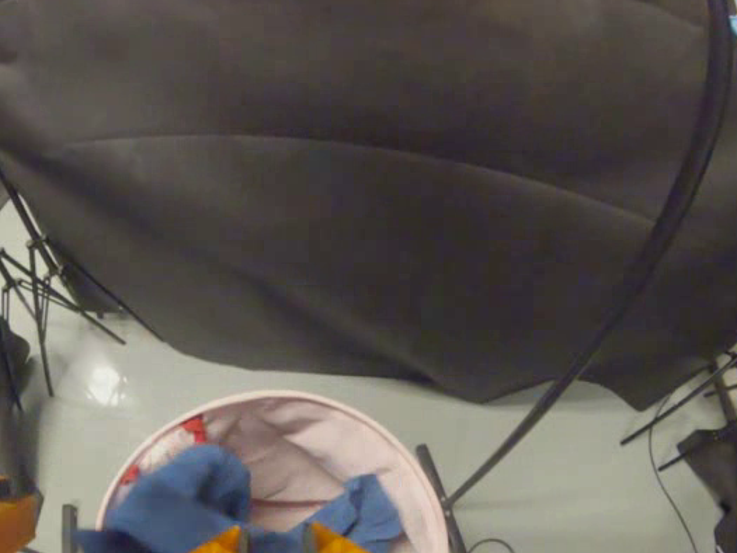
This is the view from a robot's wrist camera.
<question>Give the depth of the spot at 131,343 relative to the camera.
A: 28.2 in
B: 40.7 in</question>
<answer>B</answer>
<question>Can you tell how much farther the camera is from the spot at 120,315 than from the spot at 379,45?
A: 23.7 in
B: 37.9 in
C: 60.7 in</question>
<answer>A</answer>
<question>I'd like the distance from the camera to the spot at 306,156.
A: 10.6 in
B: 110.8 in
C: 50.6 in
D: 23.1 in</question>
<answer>D</answer>
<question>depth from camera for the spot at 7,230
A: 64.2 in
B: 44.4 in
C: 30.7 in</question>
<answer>C</answer>
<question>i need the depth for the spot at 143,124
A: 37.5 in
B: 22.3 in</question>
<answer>B</answer>
